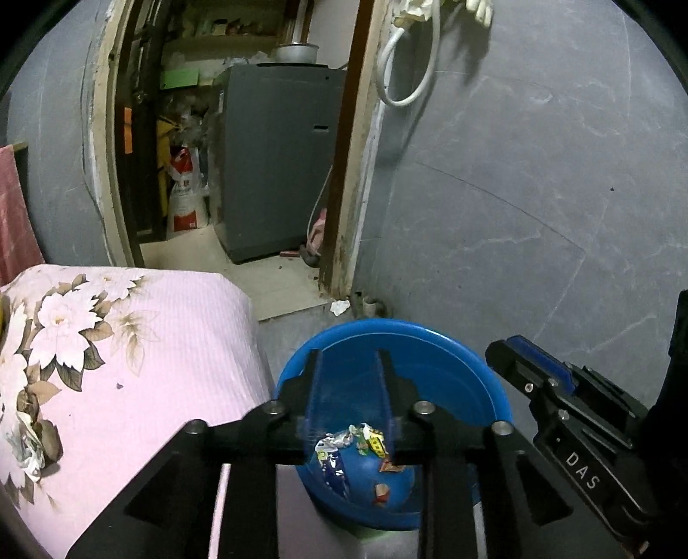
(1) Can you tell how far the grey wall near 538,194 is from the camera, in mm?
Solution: Approx. 408 millimetres
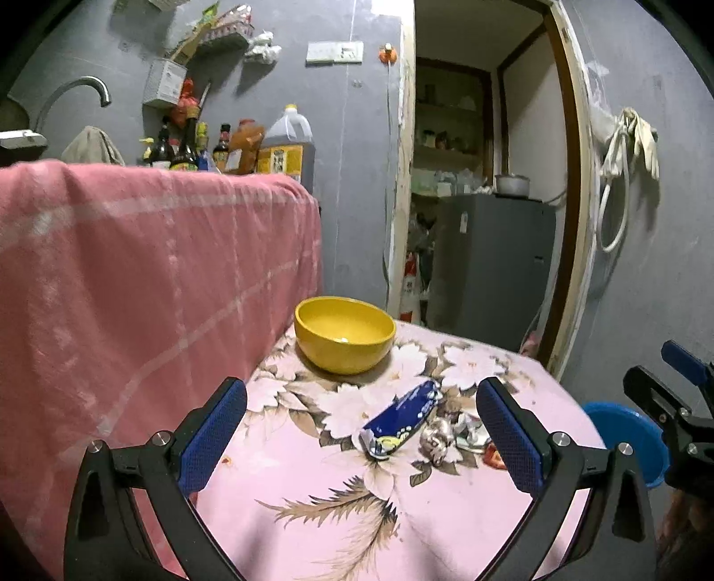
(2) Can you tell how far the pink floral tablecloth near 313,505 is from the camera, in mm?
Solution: Approx. 163 millimetres
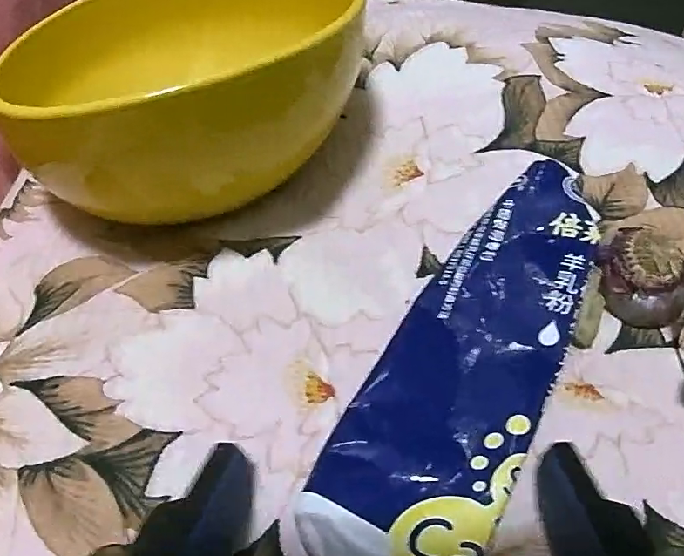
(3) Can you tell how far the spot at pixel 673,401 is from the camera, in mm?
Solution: Approx. 121 millimetres
